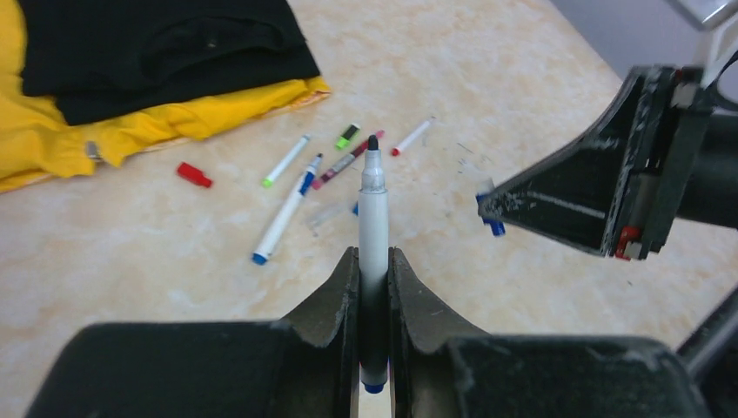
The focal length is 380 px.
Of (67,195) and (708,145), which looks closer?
(708,145)

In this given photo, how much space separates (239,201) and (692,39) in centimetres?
72.4

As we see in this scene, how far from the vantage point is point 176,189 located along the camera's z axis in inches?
14.42

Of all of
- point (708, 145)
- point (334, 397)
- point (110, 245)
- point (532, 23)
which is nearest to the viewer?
point (334, 397)

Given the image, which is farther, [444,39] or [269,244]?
[444,39]

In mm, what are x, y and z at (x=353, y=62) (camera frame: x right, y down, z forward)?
(-28, -194, 497)

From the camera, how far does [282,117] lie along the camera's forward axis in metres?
0.432

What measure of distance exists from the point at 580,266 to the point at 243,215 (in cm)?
39.0

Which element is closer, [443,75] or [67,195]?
[67,195]

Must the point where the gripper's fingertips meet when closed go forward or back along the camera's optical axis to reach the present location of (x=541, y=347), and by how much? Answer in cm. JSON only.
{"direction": "back", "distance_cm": 11.6}

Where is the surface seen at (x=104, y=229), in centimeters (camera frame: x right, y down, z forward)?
(-24.3, 1.8, 33.5)

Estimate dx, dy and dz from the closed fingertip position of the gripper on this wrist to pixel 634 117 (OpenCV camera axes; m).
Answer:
(0.126, -0.064, 0.032)

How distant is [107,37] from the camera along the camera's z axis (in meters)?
0.367

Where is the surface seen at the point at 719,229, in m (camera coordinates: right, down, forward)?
(0.499, 0.030, 0.539)

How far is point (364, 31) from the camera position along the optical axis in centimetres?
52.7

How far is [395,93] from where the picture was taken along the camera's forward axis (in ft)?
1.615

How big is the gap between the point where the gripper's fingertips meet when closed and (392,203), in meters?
0.274

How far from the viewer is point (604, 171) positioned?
0.202 meters

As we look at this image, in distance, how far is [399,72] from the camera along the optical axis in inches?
20.07

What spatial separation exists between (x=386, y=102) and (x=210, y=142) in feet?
0.715

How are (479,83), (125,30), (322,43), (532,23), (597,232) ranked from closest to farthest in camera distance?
1. (597,232)
2. (125,30)
3. (322,43)
4. (479,83)
5. (532,23)

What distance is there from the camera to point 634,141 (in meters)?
0.183

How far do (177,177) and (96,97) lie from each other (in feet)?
0.326

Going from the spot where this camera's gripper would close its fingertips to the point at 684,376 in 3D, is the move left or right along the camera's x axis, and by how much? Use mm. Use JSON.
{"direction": "right", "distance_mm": 27}

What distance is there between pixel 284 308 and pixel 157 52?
0.287 metres

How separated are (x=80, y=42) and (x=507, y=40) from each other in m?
0.565

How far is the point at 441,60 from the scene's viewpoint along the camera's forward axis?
54.1 centimetres
